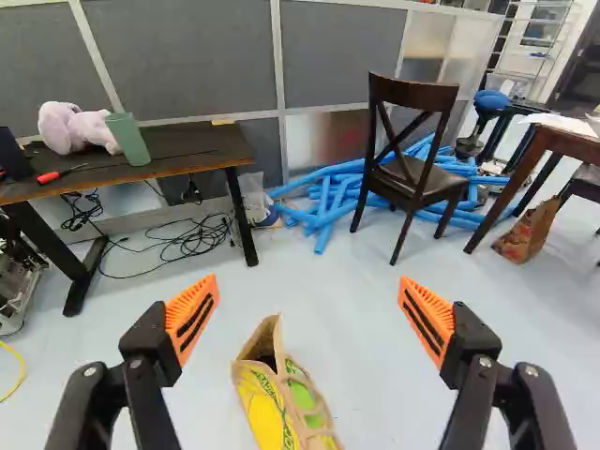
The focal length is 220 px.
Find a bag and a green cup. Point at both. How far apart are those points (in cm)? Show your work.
Bag: at (523, 241), depth ≈ 126.3 cm
Green cup: at (122, 126), depth ≈ 73.2 cm
Gap in the image plane ≈ 189.4 cm
Depth gap = 126.3 - 73.2 = 53.1 cm
Straight-line distance = √(gap in the image plane² + depth gap²) = √(189.4² + 53.1²) = 196.7 cm
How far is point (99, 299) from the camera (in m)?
1.137
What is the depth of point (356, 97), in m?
1.554
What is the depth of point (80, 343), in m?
0.964
